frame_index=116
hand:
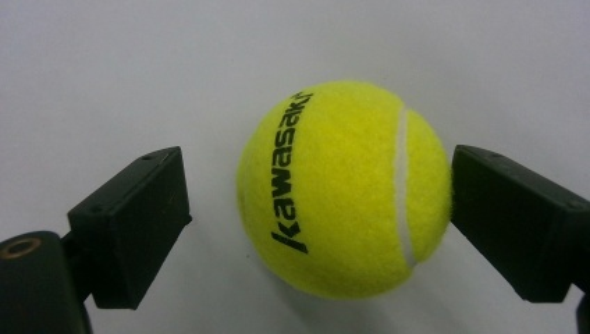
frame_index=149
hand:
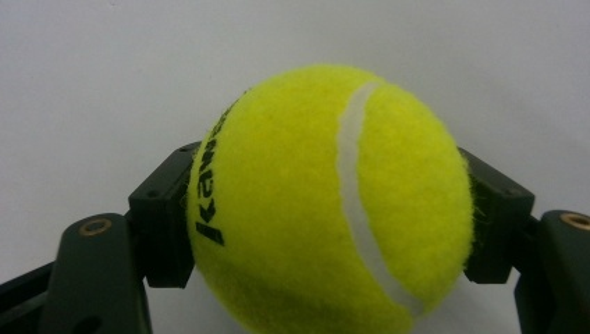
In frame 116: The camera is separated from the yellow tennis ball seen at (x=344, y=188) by 6.9 centimeters.
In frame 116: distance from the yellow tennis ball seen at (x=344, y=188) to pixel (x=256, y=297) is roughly 7.8 centimeters
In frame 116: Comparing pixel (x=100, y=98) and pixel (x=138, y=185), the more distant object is pixel (x=100, y=98).
